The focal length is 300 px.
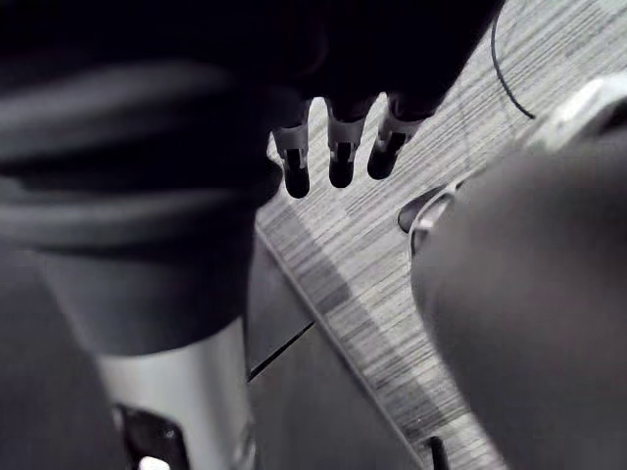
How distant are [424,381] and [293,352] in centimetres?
43.7

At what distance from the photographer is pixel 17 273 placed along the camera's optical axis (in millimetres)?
129

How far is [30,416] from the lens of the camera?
10.1cm

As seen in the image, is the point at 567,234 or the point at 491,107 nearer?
the point at 567,234

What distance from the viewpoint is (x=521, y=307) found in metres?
0.065

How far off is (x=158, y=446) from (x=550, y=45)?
75.3cm

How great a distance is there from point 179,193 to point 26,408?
0.116 metres

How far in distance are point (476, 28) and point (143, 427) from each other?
0.119 meters

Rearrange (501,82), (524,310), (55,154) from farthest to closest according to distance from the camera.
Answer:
(501,82) → (524,310) → (55,154)

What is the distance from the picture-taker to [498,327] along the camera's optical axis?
69mm

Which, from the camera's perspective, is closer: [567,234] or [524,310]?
[524,310]

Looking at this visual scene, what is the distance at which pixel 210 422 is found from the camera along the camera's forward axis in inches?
2.52

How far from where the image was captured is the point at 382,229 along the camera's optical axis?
1.973 feet

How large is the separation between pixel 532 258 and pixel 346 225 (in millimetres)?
560

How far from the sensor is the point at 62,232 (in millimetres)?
43

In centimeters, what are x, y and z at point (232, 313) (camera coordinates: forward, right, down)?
(6.2, -1.5, 1.4)

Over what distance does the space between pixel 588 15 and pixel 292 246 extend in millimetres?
679

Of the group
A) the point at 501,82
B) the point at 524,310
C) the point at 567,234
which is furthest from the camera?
the point at 501,82

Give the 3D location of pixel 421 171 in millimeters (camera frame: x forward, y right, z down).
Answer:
(577, 231, -145)

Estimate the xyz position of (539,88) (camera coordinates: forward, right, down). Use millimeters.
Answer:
(512, 416, -277)

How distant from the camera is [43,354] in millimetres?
116

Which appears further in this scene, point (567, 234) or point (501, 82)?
point (501, 82)

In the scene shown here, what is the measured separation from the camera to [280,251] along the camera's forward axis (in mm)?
674
